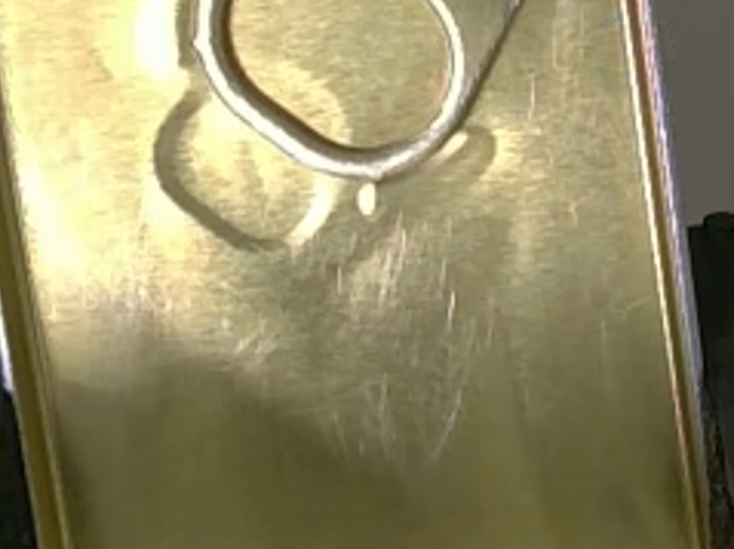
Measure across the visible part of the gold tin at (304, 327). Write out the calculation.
True size ~ 5.2 cm
Edge pixels: (6, 370), (681, 273)
Size in the image = sqrt((681 - 6)**2 + (370 - 273)**2) = 682 px
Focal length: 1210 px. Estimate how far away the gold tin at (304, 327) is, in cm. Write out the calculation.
Distance = focal length * true size / size in the image = 1210 * 5.2 / 682 = 9.2 cm
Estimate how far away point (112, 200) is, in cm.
9.2
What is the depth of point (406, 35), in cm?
9.3
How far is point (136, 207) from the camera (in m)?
0.09
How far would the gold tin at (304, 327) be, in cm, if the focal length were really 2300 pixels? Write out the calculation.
Distance = focal length * true size / size in the image = 2300 * 5.2 / 682 = 17.5 cm
